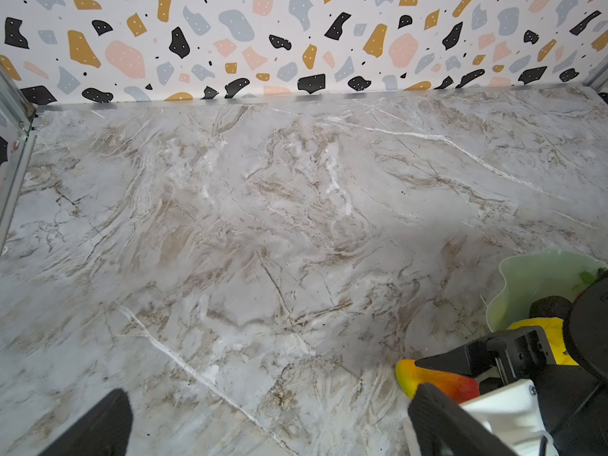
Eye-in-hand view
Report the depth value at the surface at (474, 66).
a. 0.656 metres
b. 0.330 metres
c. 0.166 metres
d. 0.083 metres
a. 0.656 metres
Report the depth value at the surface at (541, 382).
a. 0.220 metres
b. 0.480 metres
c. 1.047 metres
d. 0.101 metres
a. 0.220 metres
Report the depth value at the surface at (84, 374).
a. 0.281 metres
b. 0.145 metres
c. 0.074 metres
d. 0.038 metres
a. 0.281 metres
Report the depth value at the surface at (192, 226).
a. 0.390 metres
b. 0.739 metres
a. 0.390 metres
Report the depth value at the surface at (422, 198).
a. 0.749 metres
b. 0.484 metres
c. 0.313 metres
b. 0.484 metres
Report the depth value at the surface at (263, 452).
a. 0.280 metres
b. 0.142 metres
a. 0.280 metres
